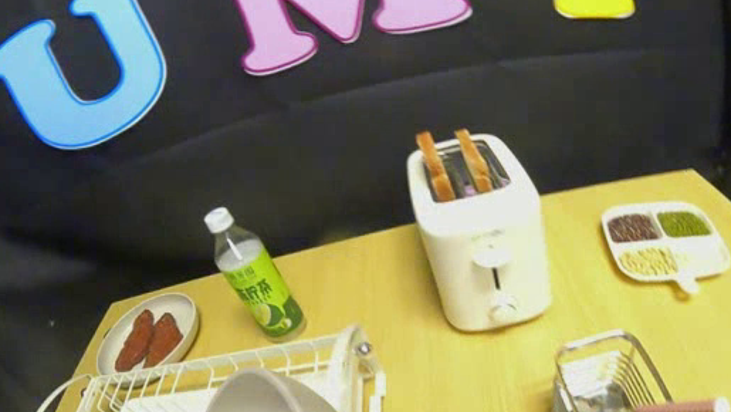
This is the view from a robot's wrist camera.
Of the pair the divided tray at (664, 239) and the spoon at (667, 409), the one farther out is the divided tray.
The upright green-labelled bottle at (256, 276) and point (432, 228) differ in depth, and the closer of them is point (432, 228).
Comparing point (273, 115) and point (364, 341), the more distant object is point (273, 115).
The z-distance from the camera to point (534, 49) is 683 mm.
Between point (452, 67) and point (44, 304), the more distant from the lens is point (44, 304).
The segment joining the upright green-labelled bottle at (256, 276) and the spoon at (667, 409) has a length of 443 mm.
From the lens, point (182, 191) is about 760 mm away.
